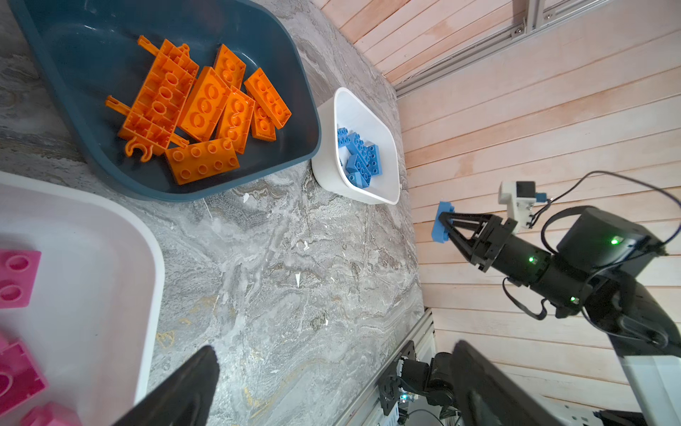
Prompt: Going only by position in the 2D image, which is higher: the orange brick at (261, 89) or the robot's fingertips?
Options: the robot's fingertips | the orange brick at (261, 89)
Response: the orange brick at (261, 89)

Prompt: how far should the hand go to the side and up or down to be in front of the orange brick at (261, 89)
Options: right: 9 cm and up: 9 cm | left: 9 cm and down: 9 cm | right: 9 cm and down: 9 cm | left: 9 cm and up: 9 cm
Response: left: 9 cm and up: 9 cm

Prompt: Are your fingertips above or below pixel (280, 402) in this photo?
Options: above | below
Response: above

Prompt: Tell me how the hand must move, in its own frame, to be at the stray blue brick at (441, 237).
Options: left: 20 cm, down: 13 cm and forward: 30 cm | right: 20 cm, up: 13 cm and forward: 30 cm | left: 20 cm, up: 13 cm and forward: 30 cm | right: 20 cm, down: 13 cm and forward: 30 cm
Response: right: 20 cm, down: 13 cm and forward: 30 cm

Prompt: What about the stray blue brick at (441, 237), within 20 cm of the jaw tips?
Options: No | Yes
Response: No

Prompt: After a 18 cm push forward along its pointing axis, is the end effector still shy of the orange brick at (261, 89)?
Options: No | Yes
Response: Yes

